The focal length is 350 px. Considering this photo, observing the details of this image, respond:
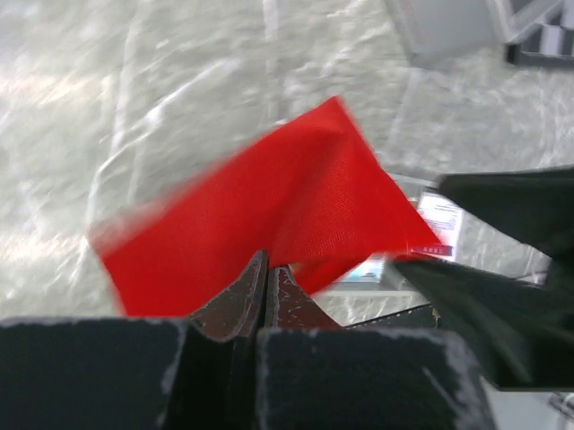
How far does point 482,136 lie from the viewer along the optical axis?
47.8 cm

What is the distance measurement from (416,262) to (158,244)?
0.456ft

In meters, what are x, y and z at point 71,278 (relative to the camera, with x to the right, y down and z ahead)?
(-0.192, 0.055, 0.311)

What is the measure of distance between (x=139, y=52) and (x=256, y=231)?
0.226 m

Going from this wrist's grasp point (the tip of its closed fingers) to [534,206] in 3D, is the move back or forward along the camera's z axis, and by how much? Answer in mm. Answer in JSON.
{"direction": "forward", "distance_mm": 38}

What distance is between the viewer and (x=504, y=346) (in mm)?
158

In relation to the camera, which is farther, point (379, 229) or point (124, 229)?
point (124, 229)

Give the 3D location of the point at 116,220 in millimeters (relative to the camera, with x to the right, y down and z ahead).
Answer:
(-154, 3, 316)

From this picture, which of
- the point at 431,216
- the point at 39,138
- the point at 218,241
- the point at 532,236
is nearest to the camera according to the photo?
the point at 218,241

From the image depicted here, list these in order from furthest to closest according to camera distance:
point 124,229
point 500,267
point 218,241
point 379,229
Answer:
1. point 500,267
2. point 124,229
3. point 218,241
4. point 379,229

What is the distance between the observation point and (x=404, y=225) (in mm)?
159

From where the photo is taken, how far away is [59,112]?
282 millimetres

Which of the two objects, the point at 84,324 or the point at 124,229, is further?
the point at 124,229

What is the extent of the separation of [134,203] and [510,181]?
11.46 inches

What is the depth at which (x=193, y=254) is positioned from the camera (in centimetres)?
18.3

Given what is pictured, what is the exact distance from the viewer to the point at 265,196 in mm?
166

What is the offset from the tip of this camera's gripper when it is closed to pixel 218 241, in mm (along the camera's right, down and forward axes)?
(-28, -6, 27)

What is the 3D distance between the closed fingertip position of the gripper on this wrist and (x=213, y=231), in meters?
0.045

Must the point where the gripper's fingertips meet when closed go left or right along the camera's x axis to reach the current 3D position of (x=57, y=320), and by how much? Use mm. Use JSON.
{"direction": "left", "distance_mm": 17}

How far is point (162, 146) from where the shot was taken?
0.318 metres

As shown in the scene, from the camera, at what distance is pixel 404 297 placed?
19.07 inches

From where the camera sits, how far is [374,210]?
0.502 feet

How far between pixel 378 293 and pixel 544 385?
27.6 cm

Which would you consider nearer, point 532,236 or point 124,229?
point 532,236

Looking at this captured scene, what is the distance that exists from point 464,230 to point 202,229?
439mm

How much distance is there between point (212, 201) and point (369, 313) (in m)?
0.346

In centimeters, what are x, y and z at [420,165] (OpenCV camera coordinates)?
(17.0, -6.6, 44.4)
